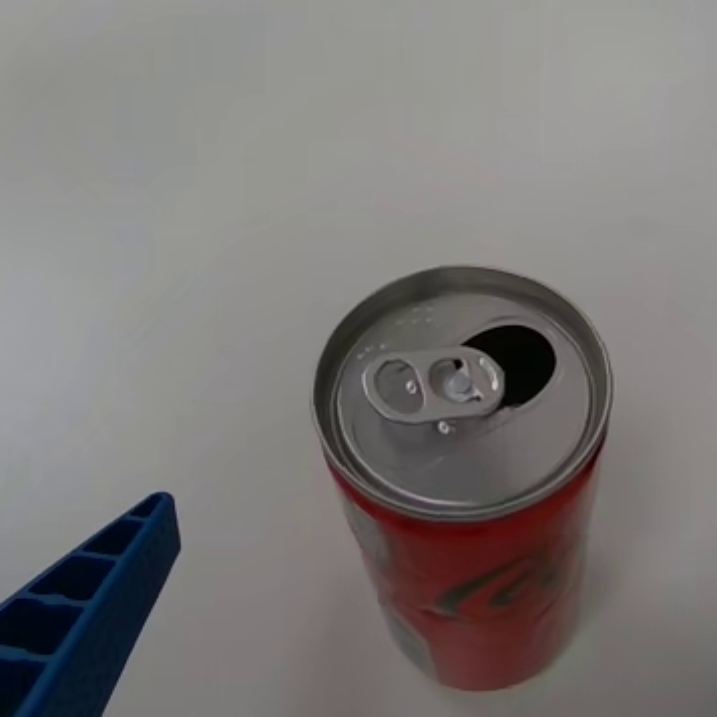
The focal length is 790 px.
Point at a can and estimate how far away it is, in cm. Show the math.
Pixel: (466, 448)
Endpoints: (327, 454), (590, 497)
Apparent span = √((590 - 327)² + (497 - 454)²) = 266 px
True span ≈ 4.6 cm
Distance from the camera = focal length × true span / apparent span = 790 × 4.6 / 266 = 13.7 cm
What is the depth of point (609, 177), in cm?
32.5
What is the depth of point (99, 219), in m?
0.323
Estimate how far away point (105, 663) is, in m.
0.115
